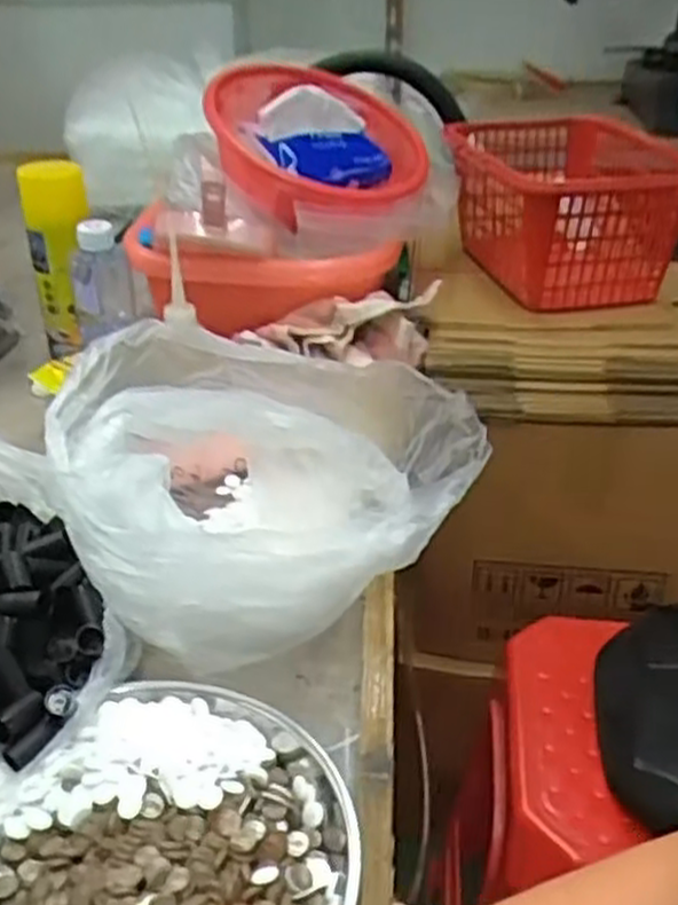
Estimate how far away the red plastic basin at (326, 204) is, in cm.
90.1
